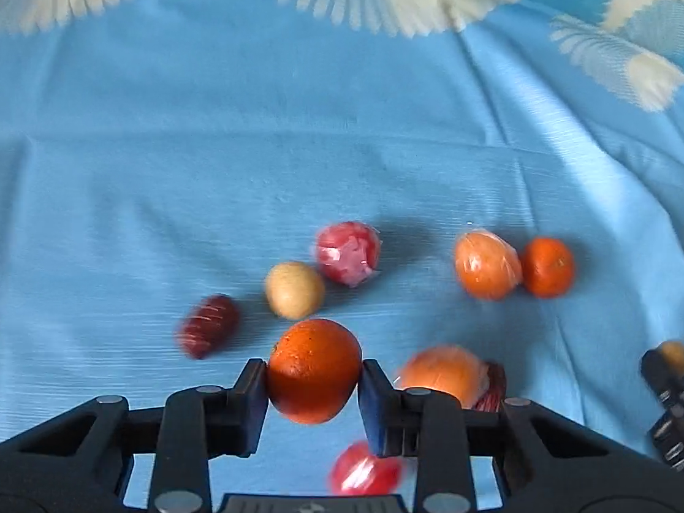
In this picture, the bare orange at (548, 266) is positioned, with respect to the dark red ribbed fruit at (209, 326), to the right.
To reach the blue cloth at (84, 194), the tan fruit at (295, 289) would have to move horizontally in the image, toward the left.
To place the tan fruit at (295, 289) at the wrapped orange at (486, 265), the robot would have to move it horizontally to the right in the image.
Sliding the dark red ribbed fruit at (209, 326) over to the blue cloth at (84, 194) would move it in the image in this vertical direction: up.
